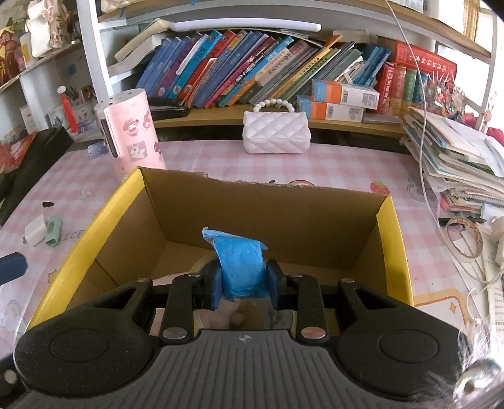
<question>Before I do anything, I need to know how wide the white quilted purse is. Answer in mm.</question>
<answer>Just about 119 millimeters.</answer>
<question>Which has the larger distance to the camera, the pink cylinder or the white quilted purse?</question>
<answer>Looks like the white quilted purse.</answer>
